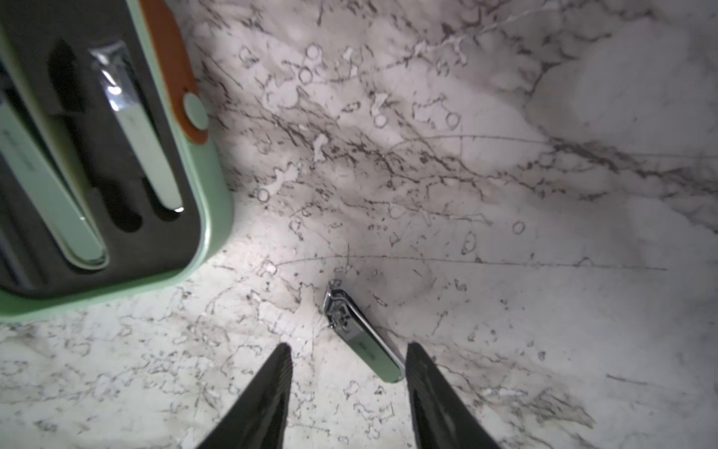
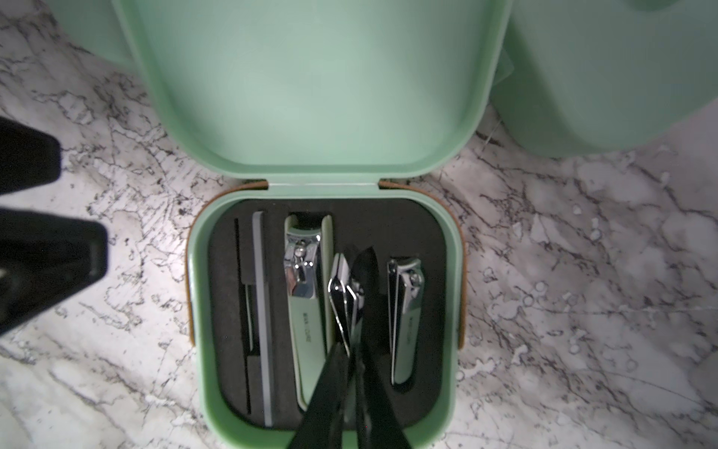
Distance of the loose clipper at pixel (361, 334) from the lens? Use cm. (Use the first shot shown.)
11 cm
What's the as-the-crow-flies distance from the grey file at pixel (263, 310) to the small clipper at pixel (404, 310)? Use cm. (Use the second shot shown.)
6 cm
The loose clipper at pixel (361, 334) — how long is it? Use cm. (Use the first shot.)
6 cm
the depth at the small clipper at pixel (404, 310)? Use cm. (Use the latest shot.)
10 cm
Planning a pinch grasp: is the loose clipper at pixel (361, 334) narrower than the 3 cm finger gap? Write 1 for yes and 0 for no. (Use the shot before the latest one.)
1
